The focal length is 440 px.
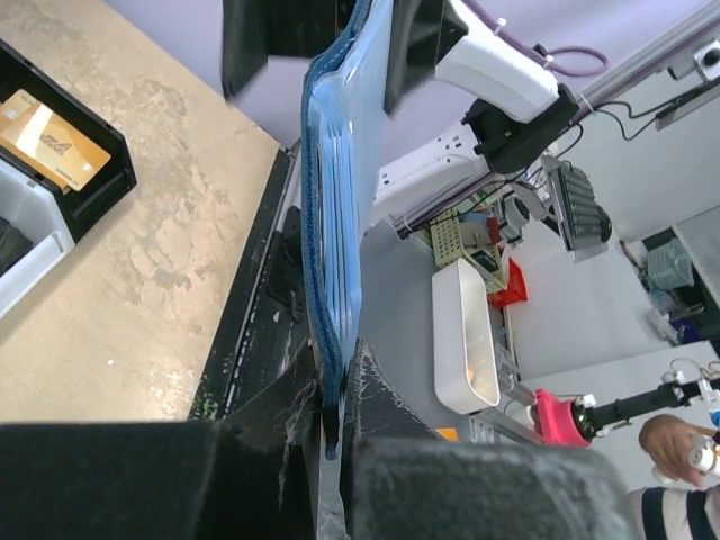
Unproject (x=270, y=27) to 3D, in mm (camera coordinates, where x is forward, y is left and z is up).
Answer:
(240, 53, 136)

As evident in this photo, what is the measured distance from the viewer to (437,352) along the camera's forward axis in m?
0.867

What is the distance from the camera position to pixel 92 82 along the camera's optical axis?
589 millimetres

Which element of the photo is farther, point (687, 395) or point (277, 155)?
point (687, 395)

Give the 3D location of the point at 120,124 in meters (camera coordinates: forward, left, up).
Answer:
(0.592, 0.334, 0.204)

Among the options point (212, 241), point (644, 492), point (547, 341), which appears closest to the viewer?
point (212, 241)

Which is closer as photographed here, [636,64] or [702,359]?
[636,64]

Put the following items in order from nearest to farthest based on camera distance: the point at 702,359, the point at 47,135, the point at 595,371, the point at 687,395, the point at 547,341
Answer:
1. the point at 47,135
2. the point at 687,395
3. the point at 702,359
4. the point at 595,371
5. the point at 547,341

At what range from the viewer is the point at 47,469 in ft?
0.100

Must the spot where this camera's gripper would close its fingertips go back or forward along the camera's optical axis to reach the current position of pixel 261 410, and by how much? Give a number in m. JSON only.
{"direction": "back", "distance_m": 0.064}

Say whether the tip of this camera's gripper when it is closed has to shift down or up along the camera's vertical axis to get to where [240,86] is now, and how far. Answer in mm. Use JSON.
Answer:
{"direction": "up", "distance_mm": 109}

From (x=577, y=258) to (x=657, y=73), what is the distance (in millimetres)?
339

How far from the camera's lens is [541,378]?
111.18 inches

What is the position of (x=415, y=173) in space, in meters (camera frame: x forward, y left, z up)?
(0.575, -0.066, 0.131)

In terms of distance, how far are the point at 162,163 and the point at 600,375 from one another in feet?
8.611

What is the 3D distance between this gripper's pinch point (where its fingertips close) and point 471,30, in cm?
33.1

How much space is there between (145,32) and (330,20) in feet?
2.196

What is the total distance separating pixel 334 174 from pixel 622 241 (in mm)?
3365

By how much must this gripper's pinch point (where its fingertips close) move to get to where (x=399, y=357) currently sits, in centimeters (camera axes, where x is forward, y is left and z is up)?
(64.8, -7.0, -12.7)

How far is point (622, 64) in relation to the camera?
2.412 ft

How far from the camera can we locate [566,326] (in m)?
2.928

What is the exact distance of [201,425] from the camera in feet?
0.109

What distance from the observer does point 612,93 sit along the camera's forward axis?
749 mm

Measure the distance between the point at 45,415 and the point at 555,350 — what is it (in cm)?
297.2

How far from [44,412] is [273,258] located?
1.178ft

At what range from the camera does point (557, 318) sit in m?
3.012

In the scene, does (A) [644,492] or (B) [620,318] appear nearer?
(A) [644,492]
